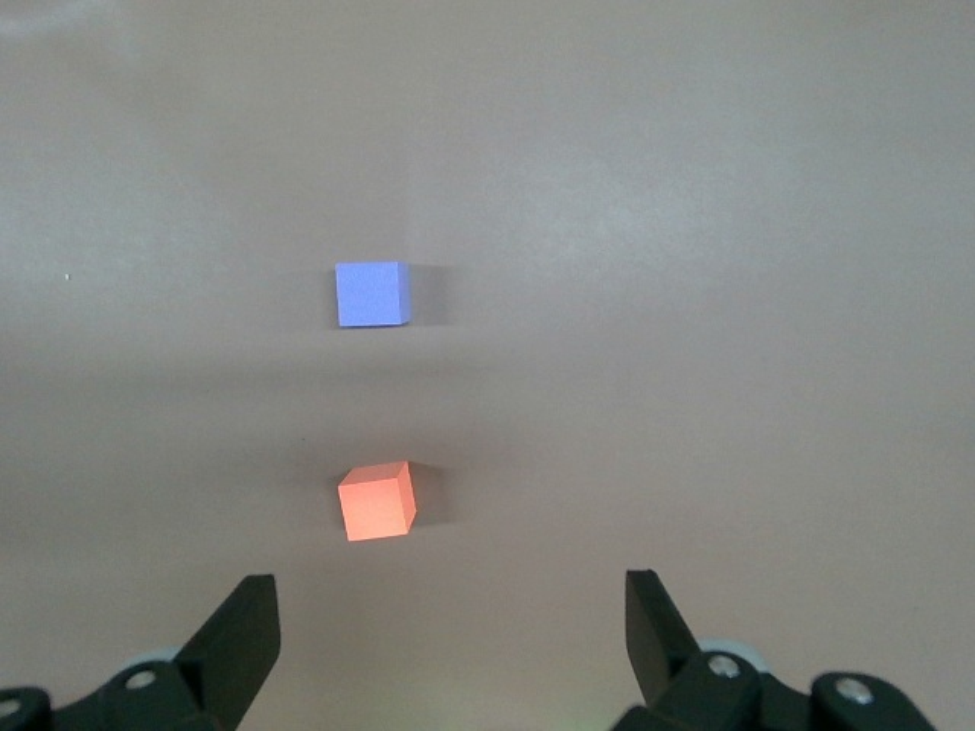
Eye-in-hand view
(1) Quick check: is the gripper on the right side of the blue block at (374, 288)?
[1] No
[2] Yes
Solution: 2
(2) do the fingertips undershoot the orange block at (374, 494) when the gripper goes 20 cm forward?
[1] No
[2] Yes
Solution: 2
(3) Choose right or left: which side of the orange block at (374, 494) is the gripper on in the image?
[1] right
[2] left
Solution: 1
(4) In the photo, compared with the orange block at (374, 494), is the blue block at (374, 288) down or up?
[1] down
[2] up
Solution: 2
